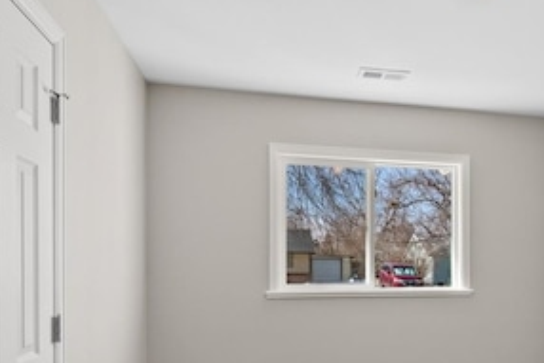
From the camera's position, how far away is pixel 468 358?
3493 mm

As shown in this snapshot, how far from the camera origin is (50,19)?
206cm

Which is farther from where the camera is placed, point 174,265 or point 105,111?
point 174,265

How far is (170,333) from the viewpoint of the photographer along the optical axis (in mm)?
3449

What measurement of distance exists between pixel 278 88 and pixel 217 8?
100 cm

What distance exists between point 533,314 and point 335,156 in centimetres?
183

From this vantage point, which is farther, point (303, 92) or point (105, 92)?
point (303, 92)

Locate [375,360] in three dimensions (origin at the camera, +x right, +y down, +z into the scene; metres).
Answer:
(0.69, 1.20, 3.47)

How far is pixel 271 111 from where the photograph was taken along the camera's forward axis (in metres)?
3.70

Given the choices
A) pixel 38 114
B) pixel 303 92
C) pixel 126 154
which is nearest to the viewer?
pixel 38 114

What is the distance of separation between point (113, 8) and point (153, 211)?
1.23 m

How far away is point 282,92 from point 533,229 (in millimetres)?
2015

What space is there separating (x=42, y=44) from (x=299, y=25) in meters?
1.15

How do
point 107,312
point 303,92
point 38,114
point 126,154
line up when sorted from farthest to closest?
point 303,92 → point 126,154 → point 107,312 → point 38,114

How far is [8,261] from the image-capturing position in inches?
66.9

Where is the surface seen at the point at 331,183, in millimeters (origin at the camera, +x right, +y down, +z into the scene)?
(428, 22, 3759)

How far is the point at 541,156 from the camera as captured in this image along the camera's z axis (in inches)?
149

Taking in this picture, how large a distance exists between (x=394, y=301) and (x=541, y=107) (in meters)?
1.70

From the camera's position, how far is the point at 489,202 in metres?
3.69

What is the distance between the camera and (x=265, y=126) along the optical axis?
3.68 metres

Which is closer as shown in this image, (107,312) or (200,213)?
(107,312)

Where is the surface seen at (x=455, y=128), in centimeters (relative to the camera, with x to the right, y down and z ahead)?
(131, -38, 378)

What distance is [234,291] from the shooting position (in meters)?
3.51
